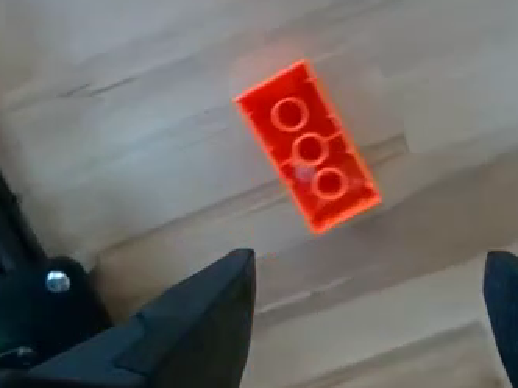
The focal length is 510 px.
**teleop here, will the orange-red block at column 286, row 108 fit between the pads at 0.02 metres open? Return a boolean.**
false

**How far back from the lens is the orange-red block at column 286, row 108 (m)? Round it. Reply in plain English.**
From the viewpoint of this photo, the orange-red block at column 286, row 108 is 0.20 metres away.

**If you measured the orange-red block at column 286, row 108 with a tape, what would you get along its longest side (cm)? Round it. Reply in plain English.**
The true length of the orange-red block at column 286, row 108, not its pixel size, is 6 centimetres.

